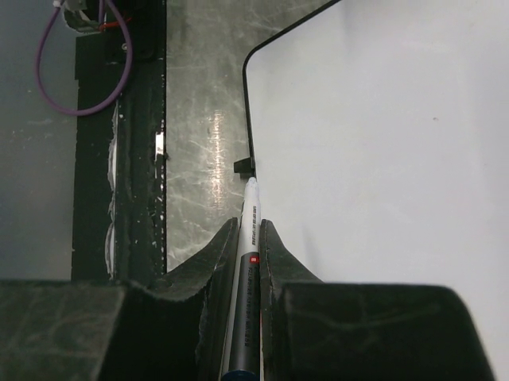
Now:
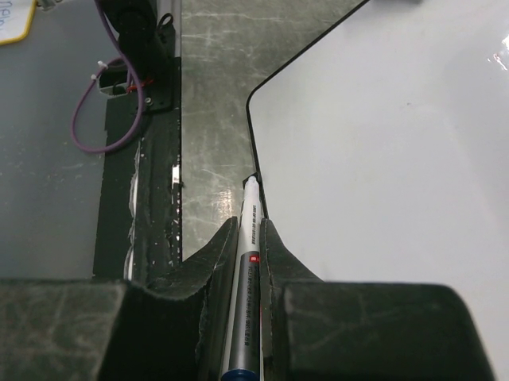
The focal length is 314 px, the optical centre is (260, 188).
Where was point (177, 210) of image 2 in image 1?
[161, 186]
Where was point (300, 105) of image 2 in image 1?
[306, 84]
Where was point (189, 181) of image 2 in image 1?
[175, 153]
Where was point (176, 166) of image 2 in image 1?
[160, 133]
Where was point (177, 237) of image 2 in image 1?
[161, 217]
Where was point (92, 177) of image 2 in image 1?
[65, 138]
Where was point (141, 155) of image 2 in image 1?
[120, 116]
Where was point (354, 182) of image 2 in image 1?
[357, 196]
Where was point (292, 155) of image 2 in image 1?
[291, 145]
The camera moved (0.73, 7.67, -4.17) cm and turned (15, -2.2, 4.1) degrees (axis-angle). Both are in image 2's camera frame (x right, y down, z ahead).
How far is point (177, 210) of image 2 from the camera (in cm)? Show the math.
In image 1: (161, 186)
Lens distortion: small
Without the rotation = (161, 186) rotated by (-15, 2.2, -4.1) degrees = (174, 276)
Shift in y = 276 - 210 = 66 px
Pixels from centre = 276 - 188 = 88 px
Depth = (focal length × move down - pixels from centre × move ahead) / shift = (314 × 7.67 - 88 × (-4.17)) / 66 = (2408.38 - (-366.96)) / 66 = 2775.34 / 66 = 42.1 cm
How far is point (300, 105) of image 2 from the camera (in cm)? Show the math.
In image 1: (306, 84)
Lens distortion: small
Without the rotation = (306, 84) rotated by (-15, 2.2, -4.1) degrees = (311, 166)
Shift in y = 166 - 105 = 61 px
Pixels from centre = 166 - 188 = -22 px
Depth = (focal length × move down - pixels from centre × move ahead) / shift = (314 × 7.67 - (-22) × (-4.17)) / 61 = (2408.38 - 91.74) / 61 = 2316.64 / 61 = 38.0 cm
